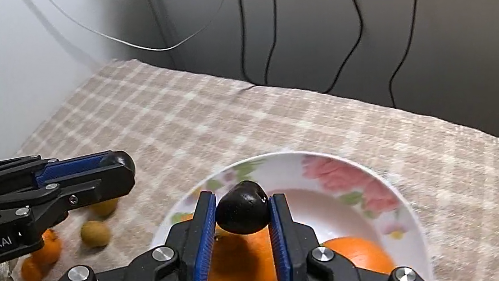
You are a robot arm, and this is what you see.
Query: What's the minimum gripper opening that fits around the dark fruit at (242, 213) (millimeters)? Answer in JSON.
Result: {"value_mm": 24}
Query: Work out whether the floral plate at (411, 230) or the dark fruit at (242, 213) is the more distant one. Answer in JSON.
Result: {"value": "floral plate"}
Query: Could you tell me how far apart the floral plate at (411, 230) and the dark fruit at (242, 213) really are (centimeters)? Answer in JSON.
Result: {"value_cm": 11.1}
